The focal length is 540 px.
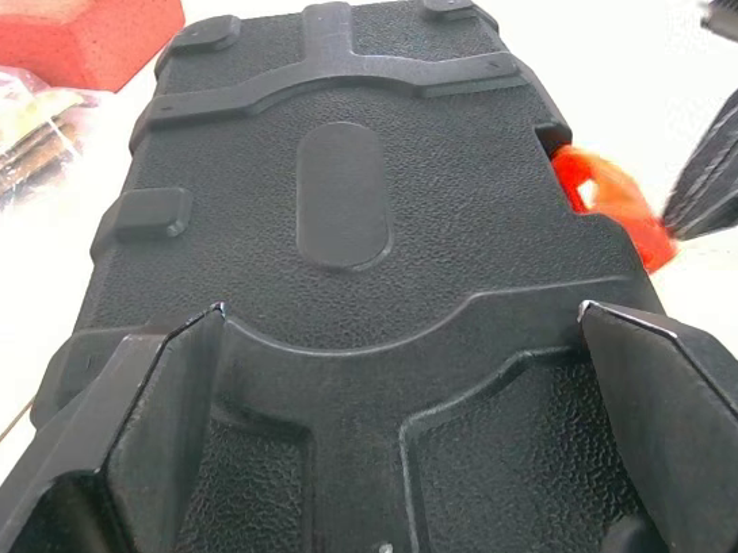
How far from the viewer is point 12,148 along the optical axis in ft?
0.758

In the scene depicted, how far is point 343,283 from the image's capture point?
114 mm

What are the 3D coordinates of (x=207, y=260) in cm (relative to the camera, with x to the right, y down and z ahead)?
(-3.8, -0.4, 12.5)

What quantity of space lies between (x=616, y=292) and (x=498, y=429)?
3.8 cm

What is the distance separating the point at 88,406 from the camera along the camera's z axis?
0.064 meters

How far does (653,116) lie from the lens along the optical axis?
249 mm

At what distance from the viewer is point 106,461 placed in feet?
0.185

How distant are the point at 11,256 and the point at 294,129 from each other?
13.2 cm

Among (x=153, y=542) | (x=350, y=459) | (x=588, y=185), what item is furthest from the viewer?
(x=588, y=185)

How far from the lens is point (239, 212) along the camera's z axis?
5.27 inches

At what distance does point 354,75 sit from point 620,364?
0.392ft

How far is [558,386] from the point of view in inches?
3.84

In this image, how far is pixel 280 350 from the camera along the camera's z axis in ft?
0.337

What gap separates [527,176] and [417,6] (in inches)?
4.00

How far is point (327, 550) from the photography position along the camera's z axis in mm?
81

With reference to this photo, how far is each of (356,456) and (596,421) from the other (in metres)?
0.043

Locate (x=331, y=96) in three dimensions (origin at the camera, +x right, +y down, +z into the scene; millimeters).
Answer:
(-12, -55, 164)

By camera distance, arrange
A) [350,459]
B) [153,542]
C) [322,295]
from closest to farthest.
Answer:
[153,542], [350,459], [322,295]

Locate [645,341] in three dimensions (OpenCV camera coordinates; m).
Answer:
(0.041, 0.010, 0.079)

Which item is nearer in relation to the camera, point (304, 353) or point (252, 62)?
point (304, 353)

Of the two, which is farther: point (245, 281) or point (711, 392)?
point (245, 281)

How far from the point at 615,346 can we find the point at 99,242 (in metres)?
0.119

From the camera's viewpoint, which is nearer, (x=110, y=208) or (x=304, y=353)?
(x=304, y=353)
